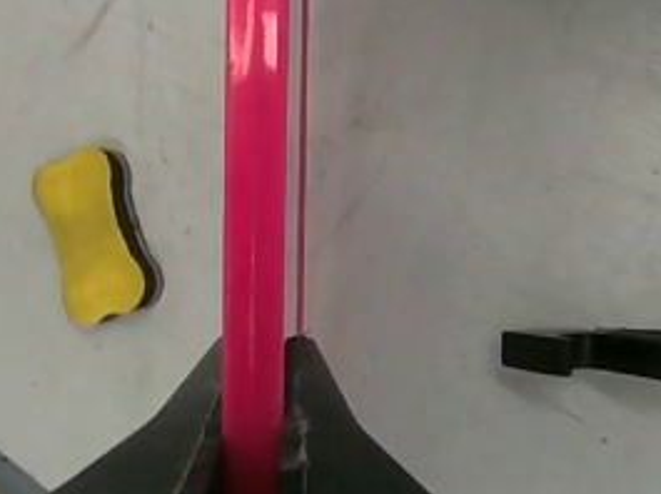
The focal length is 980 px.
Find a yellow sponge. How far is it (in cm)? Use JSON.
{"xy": [83, 190], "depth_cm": 40.8}
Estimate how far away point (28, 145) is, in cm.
43.9
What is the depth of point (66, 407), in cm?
43.1
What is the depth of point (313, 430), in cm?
10.6
